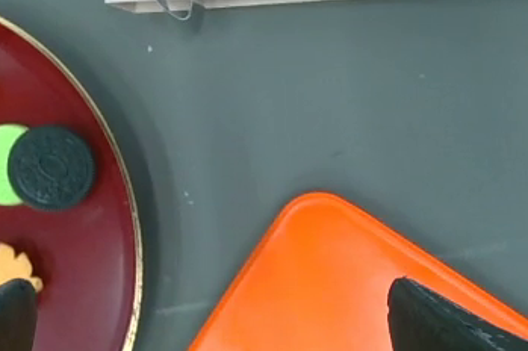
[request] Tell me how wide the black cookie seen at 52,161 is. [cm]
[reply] 4.5 centimetres
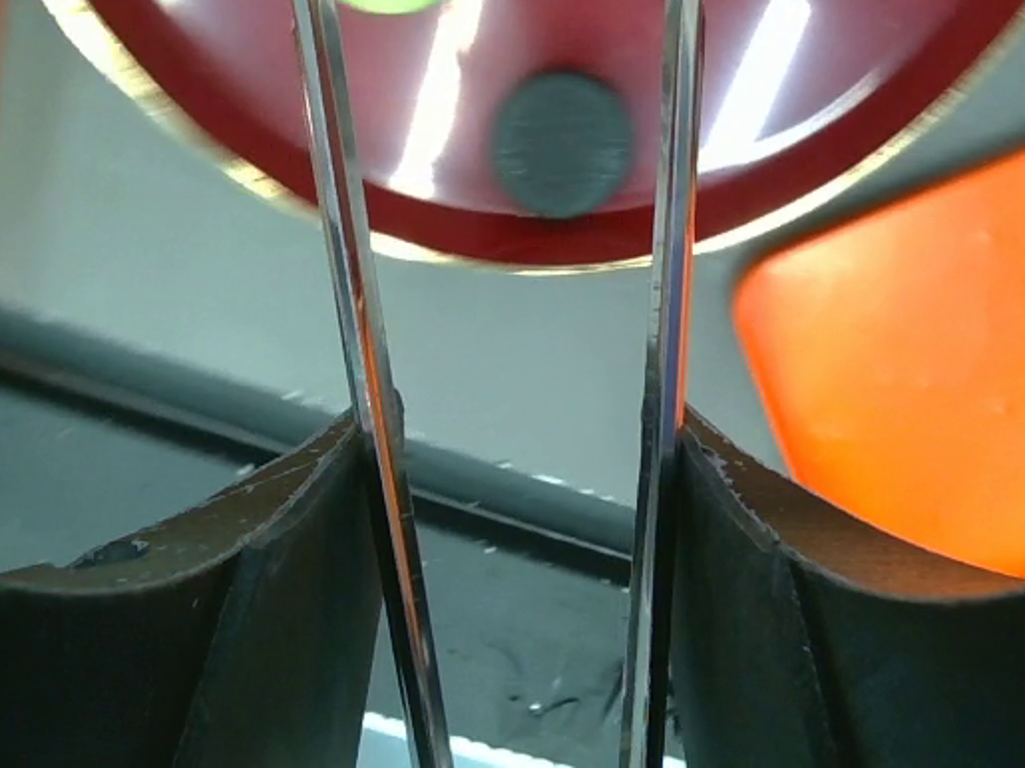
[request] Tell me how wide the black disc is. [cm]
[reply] 4.3 centimetres
